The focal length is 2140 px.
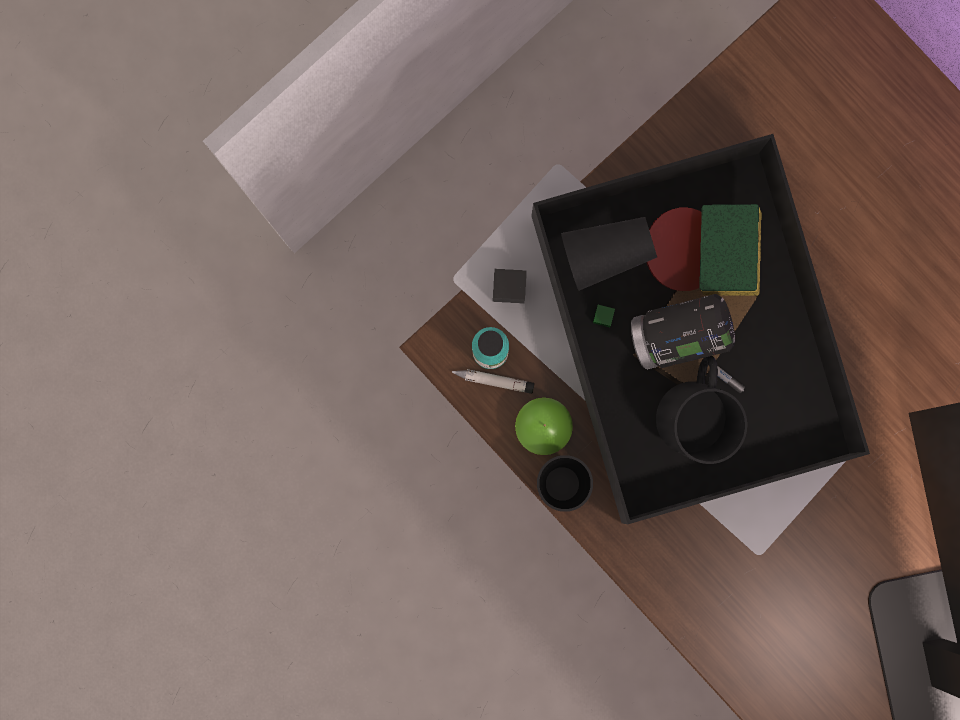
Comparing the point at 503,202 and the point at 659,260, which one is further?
the point at 503,202

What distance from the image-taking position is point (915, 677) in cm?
263.6

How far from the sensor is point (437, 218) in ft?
11.316

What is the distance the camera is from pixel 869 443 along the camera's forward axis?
8.742 ft

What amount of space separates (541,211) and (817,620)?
0.611m

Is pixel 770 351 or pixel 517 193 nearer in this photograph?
pixel 770 351

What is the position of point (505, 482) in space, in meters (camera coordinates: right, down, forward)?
(0.041, 0.196, 3.421)

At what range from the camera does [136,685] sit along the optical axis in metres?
3.403

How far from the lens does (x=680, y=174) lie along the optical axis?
2668 mm

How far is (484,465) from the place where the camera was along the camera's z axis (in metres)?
3.423

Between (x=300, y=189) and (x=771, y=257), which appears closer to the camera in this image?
(x=771, y=257)

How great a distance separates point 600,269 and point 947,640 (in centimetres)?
62.2

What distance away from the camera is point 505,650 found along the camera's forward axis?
3404mm

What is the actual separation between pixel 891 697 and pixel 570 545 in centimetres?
86.8

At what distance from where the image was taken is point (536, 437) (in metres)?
2.605

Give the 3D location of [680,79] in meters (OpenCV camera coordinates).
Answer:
(0.324, -0.454, 3.461)

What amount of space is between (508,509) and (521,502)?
0.93 inches
